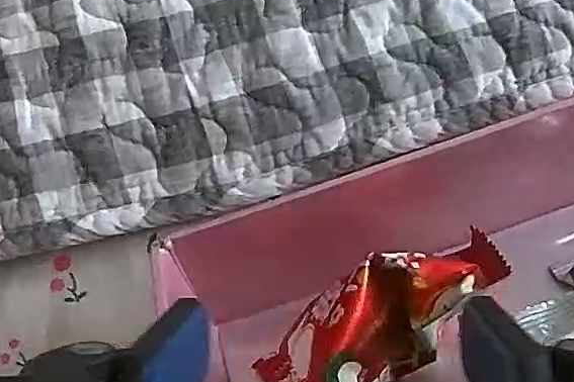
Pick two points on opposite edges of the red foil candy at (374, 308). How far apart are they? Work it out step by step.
Actual size ≈ 3.0 cm
Edges: (350, 275), (419, 367)
Size in pixels = √((419 - 350)² + (367 - 275)²) = 115 px
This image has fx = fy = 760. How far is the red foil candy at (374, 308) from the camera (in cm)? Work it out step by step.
Depth = focal length × actual size / size in pixels = 760 × 3.0 / 115 = 19.8 cm
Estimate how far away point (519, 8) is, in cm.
25.7
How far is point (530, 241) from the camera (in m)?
0.228
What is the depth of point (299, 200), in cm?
20.4
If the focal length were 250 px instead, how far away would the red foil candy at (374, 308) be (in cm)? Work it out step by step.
Depth = focal length × actual size / size in pixels = 250 × 3.0 / 115 = 6.5 cm
